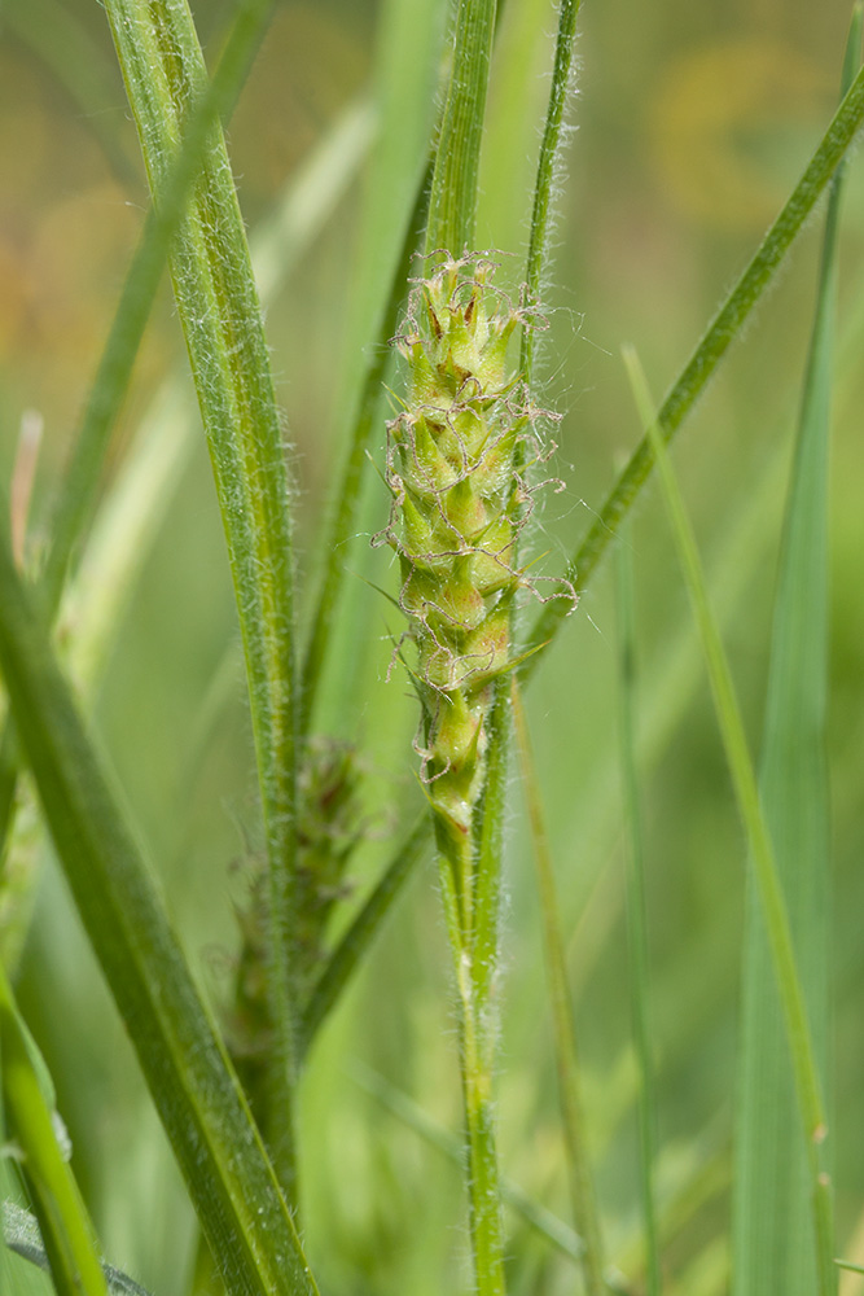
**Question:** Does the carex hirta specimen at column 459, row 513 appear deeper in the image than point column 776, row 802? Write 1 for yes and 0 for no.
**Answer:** 0

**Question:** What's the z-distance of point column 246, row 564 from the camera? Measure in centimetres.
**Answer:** The distance from the camera to point column 246, row 564 is 7.0cm.

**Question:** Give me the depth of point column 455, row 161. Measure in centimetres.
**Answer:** Point column 455, row 161 appears at a camera distance of 7.1cm.

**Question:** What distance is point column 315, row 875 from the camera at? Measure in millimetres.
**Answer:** The distance from the camera to point column 315, row 875 is 85mm.

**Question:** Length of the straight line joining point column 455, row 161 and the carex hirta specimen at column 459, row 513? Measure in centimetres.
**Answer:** From point column 455, row 161 to the carex hirta specimen at column 459, row 513 it is 1.5cm.

